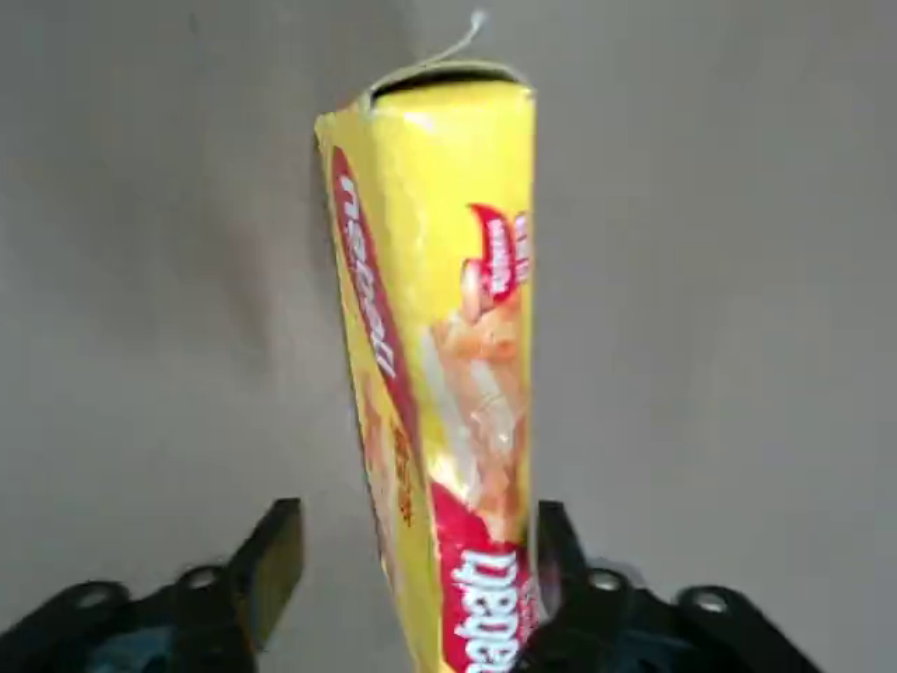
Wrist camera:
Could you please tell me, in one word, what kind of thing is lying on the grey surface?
Box
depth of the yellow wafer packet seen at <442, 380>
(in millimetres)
112
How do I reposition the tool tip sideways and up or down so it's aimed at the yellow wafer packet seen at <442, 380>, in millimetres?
right by 7, then up by 48
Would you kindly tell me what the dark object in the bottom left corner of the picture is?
It is one of the gripper's black fingers.
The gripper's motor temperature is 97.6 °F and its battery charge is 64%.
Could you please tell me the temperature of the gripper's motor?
The gripper's motor temperature is 97.6 °F.
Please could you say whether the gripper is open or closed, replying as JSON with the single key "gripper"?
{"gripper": "open"}
